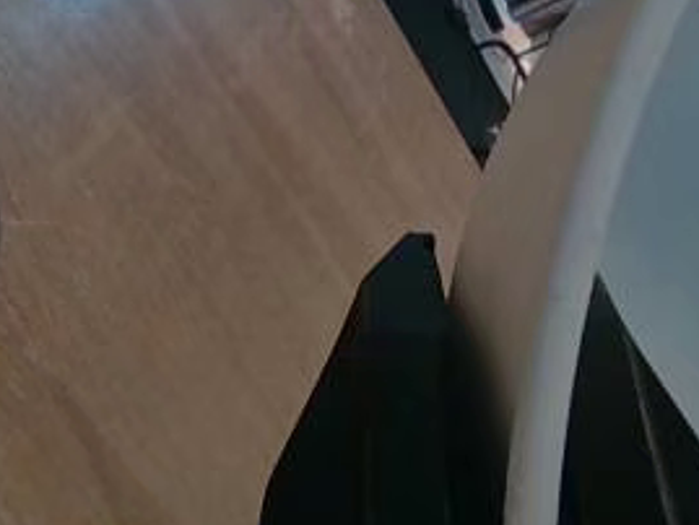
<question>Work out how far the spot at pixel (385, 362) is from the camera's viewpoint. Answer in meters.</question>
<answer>0.078</answer>
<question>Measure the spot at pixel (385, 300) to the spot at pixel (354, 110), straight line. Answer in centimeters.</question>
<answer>43.2</answer>
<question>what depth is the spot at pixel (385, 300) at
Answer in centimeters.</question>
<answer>8.5</answer>
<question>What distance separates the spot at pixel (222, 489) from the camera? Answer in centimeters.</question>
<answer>29.7</answer>
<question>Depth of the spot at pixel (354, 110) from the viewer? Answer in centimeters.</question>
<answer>51.1</answer>
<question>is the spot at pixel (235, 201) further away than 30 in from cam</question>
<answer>no</answer>
